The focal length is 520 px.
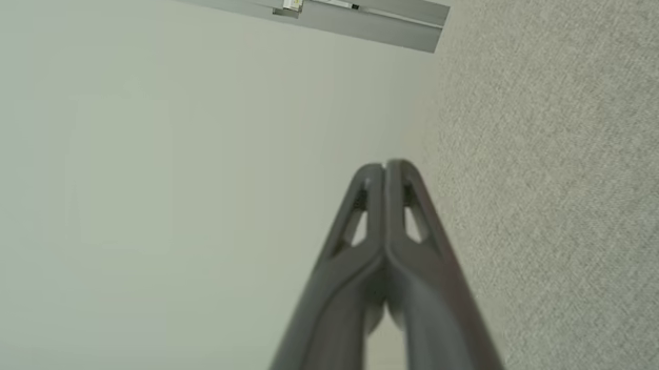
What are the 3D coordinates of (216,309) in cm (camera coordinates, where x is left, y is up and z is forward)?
(22.4, -25.0, 109.9)

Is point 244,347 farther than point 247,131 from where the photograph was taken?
Yes

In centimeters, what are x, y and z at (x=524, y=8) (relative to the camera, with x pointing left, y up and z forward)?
(-10.5, 9.4, 26.6)

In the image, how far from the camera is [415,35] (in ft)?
2.395

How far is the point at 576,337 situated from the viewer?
20.1 centimetres

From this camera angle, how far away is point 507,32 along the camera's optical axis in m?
0.280

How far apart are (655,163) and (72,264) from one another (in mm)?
1000

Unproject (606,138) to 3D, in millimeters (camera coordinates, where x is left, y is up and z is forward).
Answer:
(-108, 18, 194)

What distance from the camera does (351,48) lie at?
0.743m

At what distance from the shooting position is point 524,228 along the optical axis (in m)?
0.241

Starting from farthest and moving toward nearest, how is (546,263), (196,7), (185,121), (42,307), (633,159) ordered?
1. (42,307)
2. (185,121)
3. (196,7)
4. (546,263)
5. (633,159)

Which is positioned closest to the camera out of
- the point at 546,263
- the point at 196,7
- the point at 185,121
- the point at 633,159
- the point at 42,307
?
the point at 633,159

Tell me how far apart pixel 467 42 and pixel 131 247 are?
79.2cm

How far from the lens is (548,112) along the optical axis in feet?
0.760

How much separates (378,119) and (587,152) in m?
0.628

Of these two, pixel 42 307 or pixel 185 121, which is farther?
pixel 42 307

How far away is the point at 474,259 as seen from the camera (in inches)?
11.27

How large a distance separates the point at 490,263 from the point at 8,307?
1050 mm

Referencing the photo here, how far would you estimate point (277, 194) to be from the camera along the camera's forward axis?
913mm

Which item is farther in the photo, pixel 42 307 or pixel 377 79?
pixel 42 307

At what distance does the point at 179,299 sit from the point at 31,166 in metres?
0.381

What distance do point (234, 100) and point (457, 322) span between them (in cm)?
75.1

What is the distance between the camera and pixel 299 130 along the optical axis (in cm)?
83.0
